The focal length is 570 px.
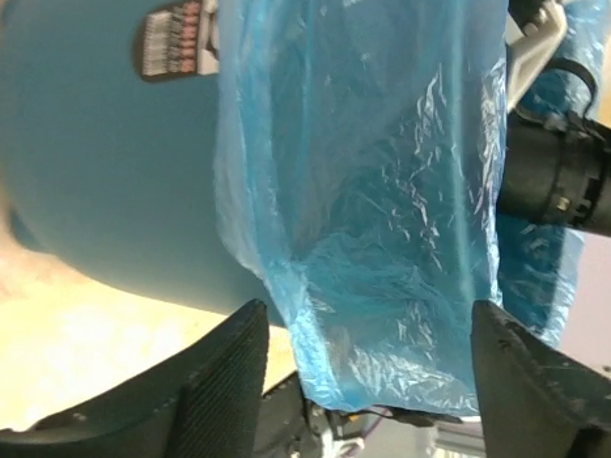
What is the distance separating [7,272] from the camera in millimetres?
337

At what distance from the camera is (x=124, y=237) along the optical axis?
257 millimetres

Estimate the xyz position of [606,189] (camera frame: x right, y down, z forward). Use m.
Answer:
(0.153, -0.020, 0.271)

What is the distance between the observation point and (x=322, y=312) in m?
0.173

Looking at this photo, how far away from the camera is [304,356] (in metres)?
0.181

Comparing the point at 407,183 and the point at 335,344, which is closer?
the point at 407,183

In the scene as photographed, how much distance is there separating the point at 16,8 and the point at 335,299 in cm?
24.4

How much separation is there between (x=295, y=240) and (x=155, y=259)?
11.3 centimetres

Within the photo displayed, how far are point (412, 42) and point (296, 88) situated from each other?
33 millimetres

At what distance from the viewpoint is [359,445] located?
0.703 meters

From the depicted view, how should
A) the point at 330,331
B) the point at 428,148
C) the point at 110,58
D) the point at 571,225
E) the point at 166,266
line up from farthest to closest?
1. the point at 571,225
2. the point at 166,266
3. the point at 110,58
4. the point at 330,331
5. the point at 428,148

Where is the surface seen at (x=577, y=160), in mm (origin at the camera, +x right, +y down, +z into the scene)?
(136, -34, 269)

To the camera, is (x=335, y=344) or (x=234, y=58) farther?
(x=335, y=344)

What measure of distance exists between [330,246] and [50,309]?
0.259 m

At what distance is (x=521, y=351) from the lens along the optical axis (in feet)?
0.341

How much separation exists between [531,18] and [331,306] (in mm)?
148

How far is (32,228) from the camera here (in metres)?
0.313

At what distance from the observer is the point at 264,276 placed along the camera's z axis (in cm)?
16.5

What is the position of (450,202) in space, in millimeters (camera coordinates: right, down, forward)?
(39, -7, 148)

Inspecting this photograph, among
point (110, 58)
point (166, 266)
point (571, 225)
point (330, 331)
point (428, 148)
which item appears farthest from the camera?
point (571, 225)

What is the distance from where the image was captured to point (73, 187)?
0.261 meters

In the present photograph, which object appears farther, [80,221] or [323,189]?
[80,221]

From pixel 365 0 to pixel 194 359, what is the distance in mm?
97
